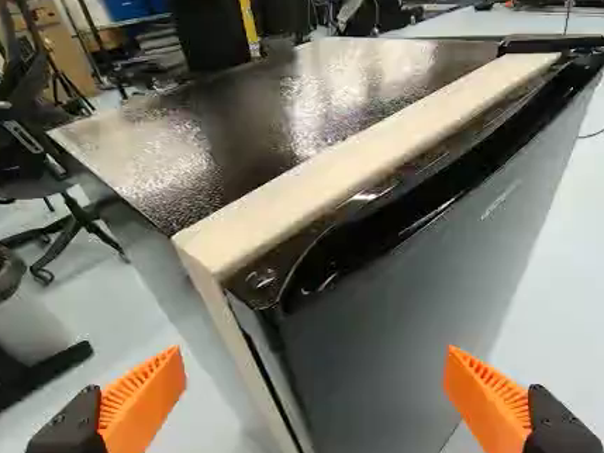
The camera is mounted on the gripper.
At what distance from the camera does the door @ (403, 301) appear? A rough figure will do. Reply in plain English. It's about 9 inches away.
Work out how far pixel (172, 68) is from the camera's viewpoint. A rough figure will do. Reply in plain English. 172 inches or so.
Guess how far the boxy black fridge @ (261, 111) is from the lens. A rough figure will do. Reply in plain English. The boxy black fridge @ (261, 111) sits about 14 inches away.
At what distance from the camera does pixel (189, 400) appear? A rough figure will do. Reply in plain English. I'd say 36 inches.
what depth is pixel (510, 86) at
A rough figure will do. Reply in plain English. 12 inches or so.
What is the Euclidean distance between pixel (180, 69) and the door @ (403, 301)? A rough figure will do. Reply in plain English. Approximately 186 inches.
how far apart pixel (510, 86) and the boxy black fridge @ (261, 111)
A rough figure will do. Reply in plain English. Around 9 inches.
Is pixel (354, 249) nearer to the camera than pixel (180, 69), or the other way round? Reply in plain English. Should be pixel (354, 249).
